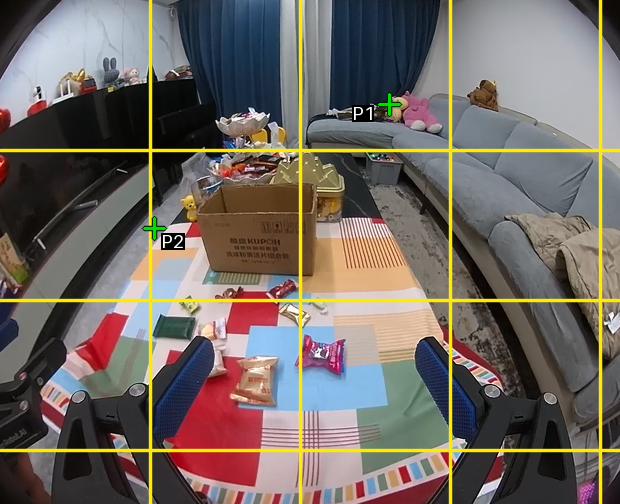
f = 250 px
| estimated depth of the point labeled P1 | 2375 millimetres |
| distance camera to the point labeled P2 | 1505 millimetres |
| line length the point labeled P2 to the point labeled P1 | 2695 millimetres |
